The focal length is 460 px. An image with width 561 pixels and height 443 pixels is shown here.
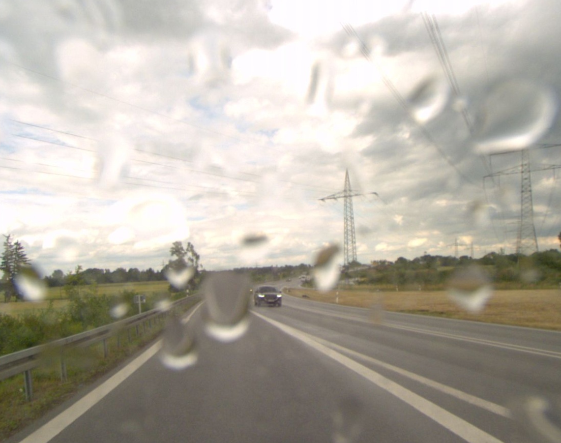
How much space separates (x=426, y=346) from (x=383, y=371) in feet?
12.6

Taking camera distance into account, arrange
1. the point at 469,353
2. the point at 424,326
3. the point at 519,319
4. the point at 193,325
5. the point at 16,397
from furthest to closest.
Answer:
the point at 519,319 → the point at 193,325 → the point at 424,326 → the point at 469,353 → the point at 16,397

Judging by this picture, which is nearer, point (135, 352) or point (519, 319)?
point (135, 352)

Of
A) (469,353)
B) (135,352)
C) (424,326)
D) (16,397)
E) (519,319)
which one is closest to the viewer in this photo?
(16,397)

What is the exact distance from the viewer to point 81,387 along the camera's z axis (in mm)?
7793

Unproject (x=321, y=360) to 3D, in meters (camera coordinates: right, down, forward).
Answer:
(0.85, 2.90, 9.39)

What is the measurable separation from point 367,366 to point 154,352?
5793mm

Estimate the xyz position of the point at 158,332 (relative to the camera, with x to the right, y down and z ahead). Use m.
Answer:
(-4.47, 4.02, 16.42)

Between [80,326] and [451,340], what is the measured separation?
1281cm

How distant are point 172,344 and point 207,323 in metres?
6.79

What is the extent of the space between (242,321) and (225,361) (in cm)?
1093

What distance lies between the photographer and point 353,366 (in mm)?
8628

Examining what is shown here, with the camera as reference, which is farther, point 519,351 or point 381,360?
point 519,351

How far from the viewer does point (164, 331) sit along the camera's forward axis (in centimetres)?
1660

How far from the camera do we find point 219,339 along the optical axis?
1396 cm

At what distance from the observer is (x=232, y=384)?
7480mm

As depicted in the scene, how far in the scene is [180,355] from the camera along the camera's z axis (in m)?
10.9

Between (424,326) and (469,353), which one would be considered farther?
(424,326)

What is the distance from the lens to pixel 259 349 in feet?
37.7

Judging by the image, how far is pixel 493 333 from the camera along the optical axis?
47.7ft

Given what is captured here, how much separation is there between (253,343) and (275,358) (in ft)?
10.1

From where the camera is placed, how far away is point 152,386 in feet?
24.6

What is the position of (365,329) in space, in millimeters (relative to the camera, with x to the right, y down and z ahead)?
(3043, 3856, 16309)
